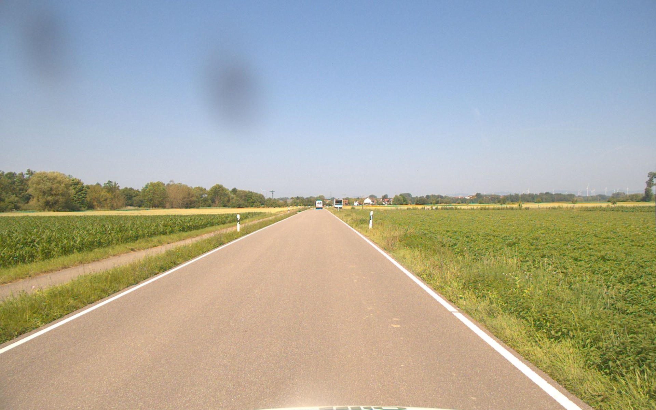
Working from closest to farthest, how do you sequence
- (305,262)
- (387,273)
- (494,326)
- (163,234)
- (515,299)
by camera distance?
1. (494,326)
2. (515,299)
3. (387,273)
4. (305,262)
5. (163,234)

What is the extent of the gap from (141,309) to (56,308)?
1.20 m

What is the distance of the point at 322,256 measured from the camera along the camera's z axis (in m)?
15.4

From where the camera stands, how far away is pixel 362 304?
817cm

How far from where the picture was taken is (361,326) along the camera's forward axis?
274 inches

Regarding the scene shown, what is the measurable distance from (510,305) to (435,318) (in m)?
1.04

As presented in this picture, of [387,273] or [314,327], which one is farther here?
[387,273]

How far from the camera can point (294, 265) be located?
13.1m

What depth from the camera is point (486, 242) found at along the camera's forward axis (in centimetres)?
1996

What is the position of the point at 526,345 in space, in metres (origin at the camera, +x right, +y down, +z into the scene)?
(2.06, 1.47, 5.90)

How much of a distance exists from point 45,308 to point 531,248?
47.8 ft

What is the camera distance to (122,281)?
36.3 feet

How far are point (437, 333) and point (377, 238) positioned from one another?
51.2ft

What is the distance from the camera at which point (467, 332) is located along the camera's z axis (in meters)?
6.66

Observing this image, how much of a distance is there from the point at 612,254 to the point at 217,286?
33.8ft

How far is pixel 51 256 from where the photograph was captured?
18.5 m

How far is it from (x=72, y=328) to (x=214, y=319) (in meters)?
1.86

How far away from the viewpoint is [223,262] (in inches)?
575

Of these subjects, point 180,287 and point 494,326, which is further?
point 180,287

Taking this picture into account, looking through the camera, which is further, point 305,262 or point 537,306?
point 305,262

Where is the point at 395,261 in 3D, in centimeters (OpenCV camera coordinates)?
(160, 147, 1425)

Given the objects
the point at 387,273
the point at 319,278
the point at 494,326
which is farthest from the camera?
the point at 387,273

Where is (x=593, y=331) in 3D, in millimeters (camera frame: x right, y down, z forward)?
(2606, 1238, 5534)
